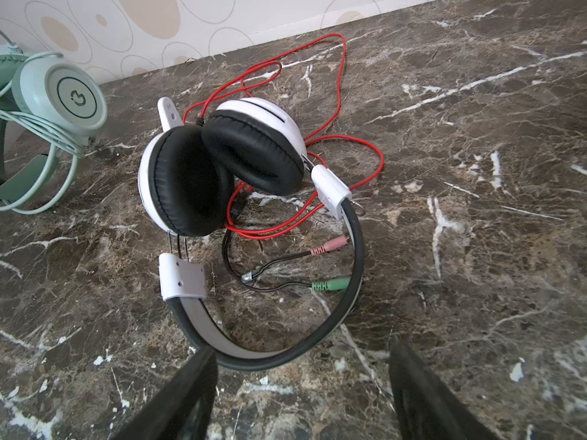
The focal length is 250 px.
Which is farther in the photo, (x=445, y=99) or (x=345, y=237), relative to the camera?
(x=445, y=99)

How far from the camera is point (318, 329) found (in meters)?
0.17

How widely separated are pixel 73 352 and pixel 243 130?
27.9 cm

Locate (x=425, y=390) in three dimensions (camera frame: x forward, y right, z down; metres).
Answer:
(0.066, 0.036, 0.043)

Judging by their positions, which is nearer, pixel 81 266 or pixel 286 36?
pixel 81 266

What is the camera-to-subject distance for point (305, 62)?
1.241 feet

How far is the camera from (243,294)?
238mm

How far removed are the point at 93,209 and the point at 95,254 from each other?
80 mm

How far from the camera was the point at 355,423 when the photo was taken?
6.62 inches

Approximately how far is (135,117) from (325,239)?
1.410 ft

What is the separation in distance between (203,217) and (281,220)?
0.08 metres

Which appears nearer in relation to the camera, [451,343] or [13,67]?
[451,343]

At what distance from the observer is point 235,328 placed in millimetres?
225

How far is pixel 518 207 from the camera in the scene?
195 mm

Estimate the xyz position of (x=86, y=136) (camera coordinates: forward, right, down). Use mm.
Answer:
(386, -313, -118)

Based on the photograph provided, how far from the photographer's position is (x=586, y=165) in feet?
0.63

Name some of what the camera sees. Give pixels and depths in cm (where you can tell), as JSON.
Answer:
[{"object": "white-and-black headset", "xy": [188, 178], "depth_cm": 22.1}, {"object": "pink plug", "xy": [329, 244], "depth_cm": 22.4}, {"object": "pale green cable", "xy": [48, 129]}]

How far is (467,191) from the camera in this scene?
8.42 inches
